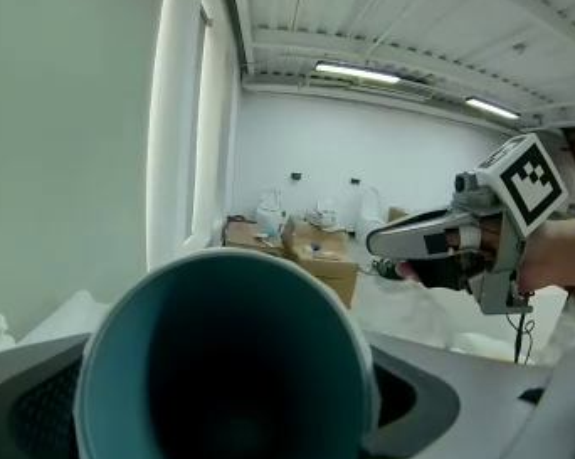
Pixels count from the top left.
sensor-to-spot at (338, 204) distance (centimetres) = 473
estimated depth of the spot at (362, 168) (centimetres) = 461
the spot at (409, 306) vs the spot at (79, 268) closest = spot at (79, 268)
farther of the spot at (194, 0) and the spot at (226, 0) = spot at (226, 0)
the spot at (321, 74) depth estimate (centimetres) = 382
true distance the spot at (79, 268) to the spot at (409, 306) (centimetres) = 275
